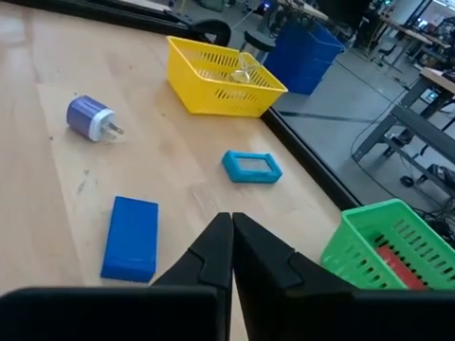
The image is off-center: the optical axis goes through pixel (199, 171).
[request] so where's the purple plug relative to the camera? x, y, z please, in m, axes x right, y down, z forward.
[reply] (-0.101, -0.048, 0.279)
